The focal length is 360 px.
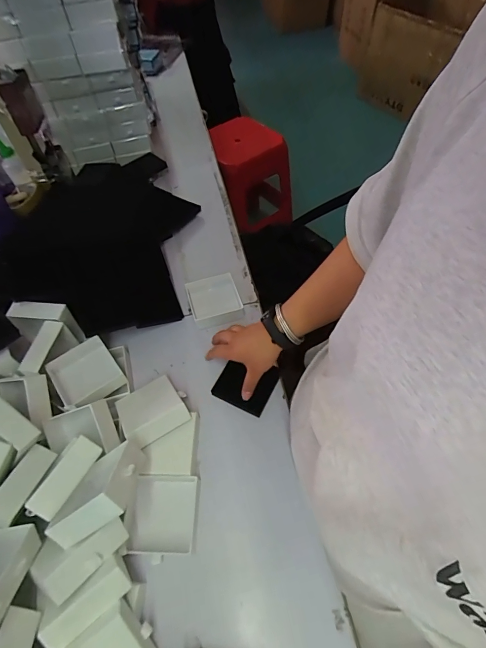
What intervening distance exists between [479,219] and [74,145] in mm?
930

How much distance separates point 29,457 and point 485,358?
481mm

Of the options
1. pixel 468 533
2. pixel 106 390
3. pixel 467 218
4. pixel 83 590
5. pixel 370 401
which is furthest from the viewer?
pixel 106 390

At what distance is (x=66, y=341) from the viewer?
555 millimetres

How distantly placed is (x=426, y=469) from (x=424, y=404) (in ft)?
0.108

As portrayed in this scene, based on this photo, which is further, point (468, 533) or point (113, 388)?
point (113, 388)

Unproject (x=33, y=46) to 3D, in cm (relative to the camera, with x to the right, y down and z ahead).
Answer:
(-39.2, -51.9, 66.7)

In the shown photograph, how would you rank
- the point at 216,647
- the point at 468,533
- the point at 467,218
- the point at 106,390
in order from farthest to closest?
the point at 106,390 → the point at 216,647 → the point at 467,218 → the point at 468,533

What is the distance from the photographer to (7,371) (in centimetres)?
52.9

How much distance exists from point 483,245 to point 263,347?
0.359 meters

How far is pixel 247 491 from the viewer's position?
0.522 m

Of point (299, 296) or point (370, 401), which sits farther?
point (299, 296)

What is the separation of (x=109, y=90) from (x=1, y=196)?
33.4 cm

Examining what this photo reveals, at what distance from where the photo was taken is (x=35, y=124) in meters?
0.725

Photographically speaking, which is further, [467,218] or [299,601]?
[299,601]

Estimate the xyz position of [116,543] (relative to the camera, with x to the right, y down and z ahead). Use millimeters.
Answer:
(-142, 247, 399)

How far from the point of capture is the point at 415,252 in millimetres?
206

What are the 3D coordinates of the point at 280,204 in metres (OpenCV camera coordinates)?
(0.183, -0.599, 1.805)

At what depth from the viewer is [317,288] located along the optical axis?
47.1cm

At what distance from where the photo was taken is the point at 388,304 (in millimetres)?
210

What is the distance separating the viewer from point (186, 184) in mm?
857

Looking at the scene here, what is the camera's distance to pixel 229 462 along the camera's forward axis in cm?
54.0

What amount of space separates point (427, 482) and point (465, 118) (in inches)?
7.98
